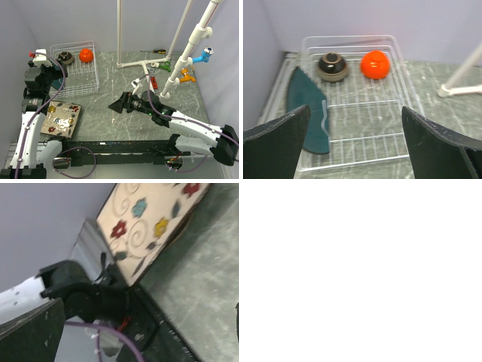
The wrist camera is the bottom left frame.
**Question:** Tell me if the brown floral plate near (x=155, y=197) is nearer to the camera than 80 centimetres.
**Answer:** yes

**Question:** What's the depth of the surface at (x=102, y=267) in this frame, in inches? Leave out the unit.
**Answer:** 24.1

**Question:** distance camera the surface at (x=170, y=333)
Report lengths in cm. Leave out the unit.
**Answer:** 42.8

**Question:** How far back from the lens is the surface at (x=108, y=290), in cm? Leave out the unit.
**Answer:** 48.8

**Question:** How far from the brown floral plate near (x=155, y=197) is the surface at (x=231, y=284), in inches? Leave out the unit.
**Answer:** 7.8

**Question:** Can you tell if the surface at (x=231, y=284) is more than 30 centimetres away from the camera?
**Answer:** yes

